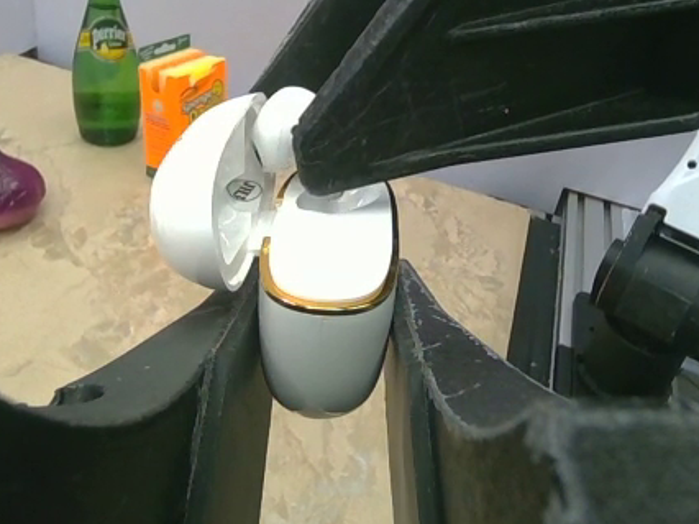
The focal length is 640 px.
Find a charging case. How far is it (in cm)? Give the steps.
Position in the image: (325, 253)
Opposite edges: (195, 122), (382, 355)
Size in the image = sqrt((382 - 195)^2 + (355 - 122)^2) = 299 px
Real size ≈ 4.9 cm
Distance from the camera = focal length * real size / size in the image = 640 * 4.9 / 299 = 10.5 cm
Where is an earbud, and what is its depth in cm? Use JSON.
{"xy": [281, 114], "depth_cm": 12.3}
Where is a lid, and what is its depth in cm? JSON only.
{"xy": [212, 188], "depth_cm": 9.5}
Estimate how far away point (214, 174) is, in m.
0.096
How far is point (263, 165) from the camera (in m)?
0.122
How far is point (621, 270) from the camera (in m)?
0.412
